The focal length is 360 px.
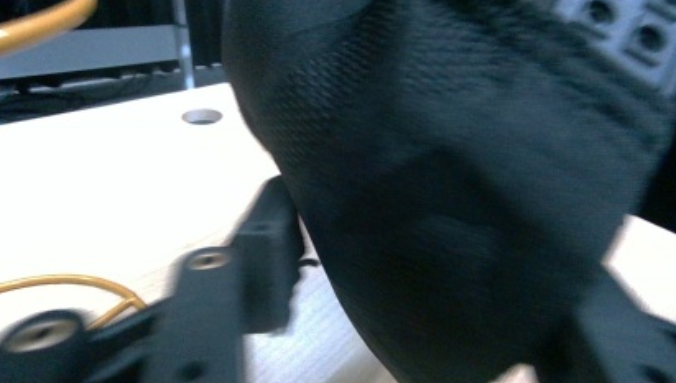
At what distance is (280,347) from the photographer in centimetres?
21.5

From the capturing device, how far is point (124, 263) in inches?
9.89

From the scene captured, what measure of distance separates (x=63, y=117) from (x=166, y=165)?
164mm

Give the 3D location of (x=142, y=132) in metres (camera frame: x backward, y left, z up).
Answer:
(-0.401, 0.221, 0.067)

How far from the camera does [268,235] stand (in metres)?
0.078

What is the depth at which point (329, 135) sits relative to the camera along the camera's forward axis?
68mm

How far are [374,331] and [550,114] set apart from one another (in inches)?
2.32

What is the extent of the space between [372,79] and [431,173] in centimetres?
1.9

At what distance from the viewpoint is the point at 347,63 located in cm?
6.5

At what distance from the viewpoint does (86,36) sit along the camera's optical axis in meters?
1.392

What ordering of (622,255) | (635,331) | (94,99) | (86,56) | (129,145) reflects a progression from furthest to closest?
(94,99)
(86,56)
(129,145)
(622,255)
(635,331)

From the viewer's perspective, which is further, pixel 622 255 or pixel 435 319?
pixel 622 255

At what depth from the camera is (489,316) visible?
66mm

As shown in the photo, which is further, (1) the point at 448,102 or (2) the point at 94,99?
(2) the point at 94,99

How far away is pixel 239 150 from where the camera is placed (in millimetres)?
394

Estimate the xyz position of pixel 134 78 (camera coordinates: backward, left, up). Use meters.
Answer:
(-1.948, 1.119, 0.624)

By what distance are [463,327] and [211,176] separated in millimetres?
318

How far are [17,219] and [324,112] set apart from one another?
0.320 meters

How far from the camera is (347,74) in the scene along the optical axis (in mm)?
65

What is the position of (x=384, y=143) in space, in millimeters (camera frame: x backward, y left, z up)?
(-62, -8, 8)

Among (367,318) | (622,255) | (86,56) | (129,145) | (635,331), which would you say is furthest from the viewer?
(86,56)

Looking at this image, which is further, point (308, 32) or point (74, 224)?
point (74, 224)

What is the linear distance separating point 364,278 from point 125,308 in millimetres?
206
